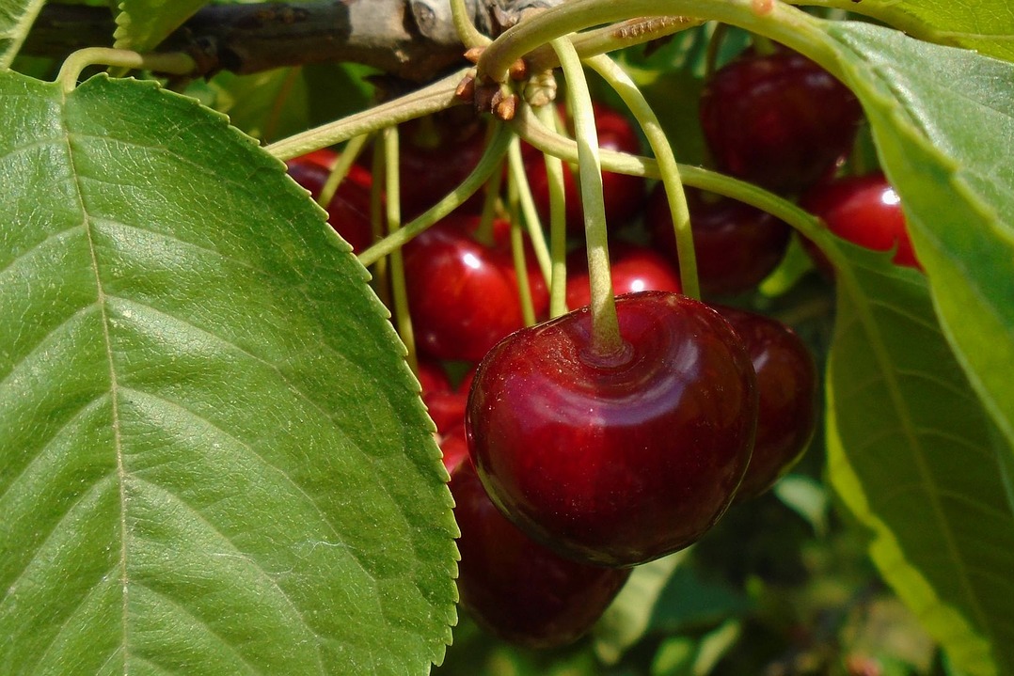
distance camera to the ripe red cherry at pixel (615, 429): 0.121 meters.
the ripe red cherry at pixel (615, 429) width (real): 0.023 meters.
